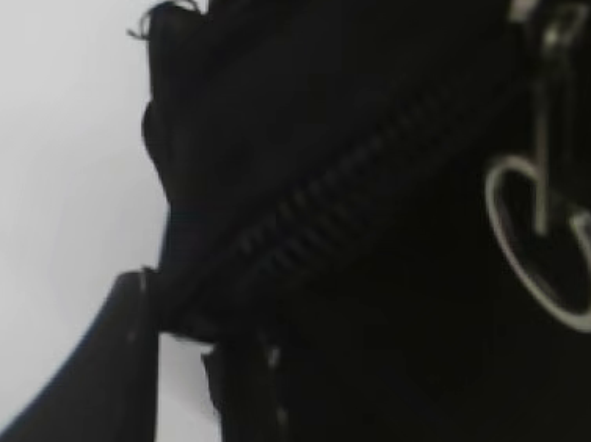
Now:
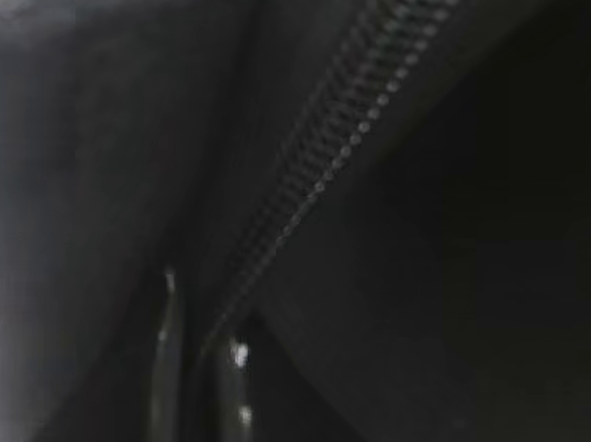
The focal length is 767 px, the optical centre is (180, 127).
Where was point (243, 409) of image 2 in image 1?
on the gripper
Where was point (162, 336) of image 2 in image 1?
on the gripper
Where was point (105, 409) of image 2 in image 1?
on the gripper
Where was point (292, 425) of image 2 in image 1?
on the gripper
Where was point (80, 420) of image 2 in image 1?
on the gripper
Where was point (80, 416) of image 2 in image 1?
on the gripper
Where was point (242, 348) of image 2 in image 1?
on the gripper
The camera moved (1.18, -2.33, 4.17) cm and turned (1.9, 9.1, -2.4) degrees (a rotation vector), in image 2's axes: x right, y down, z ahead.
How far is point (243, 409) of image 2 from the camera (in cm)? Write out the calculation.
Match in image 1: it moves with the camera, so can't triangulate
Depth ≈ 8.0 cm
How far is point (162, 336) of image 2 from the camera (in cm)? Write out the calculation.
Match in image 1: it moves with the camera, so can't triangulate
Depth ≈ 9.4 cm
